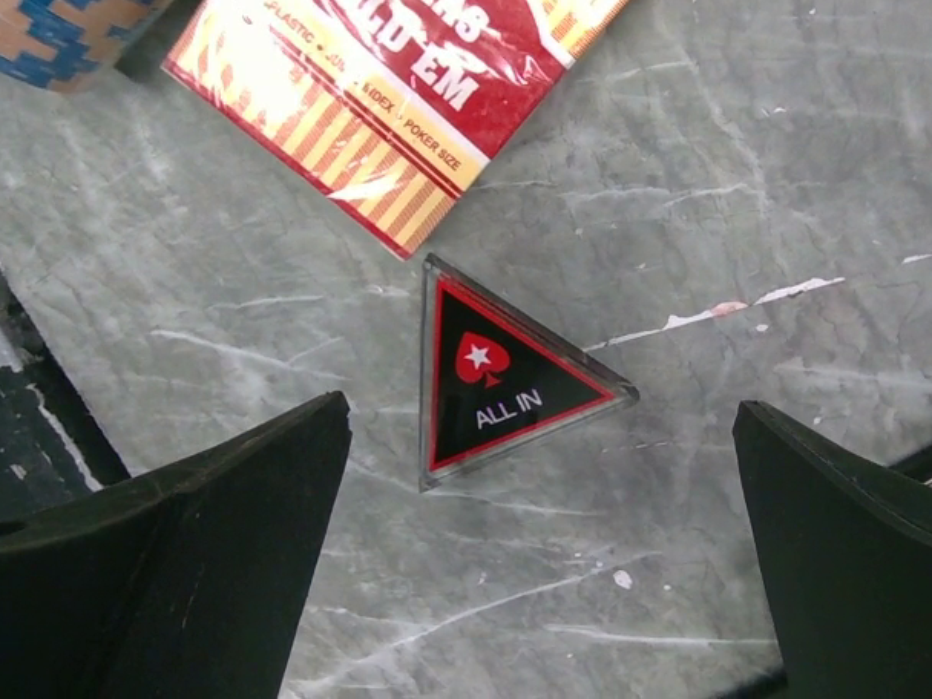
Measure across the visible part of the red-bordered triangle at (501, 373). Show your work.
True span ≈ 5.5 cm
Opposite edges: (421, 372), (617, 375)
Span in pixels = √((617 - 421)² + (375 - 372)²) = 196 px
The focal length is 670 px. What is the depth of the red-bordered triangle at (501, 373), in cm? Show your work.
Distance from the camera = focal length · true span / span in pixels = 670 · 5.5 / 196 = 18.8 cm
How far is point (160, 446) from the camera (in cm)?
19.8
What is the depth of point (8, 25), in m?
0.121
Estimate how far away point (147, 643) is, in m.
0.079
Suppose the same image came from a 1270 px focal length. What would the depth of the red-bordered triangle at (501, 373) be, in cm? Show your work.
Distance from the camera = focal length · true span / span in pixels = 1270 · 5.5 / 196 = 35.6 cm
